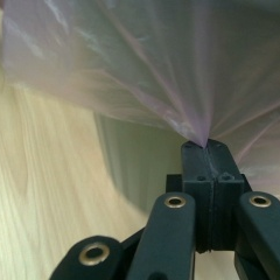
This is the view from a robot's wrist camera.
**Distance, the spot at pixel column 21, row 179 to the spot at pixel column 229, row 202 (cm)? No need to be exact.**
21

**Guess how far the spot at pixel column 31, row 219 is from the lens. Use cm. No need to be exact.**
21

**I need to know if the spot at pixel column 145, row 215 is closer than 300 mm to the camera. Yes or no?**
Yes.

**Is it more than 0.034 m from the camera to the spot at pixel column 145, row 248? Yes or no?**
Yes.

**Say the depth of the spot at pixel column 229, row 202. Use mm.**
79

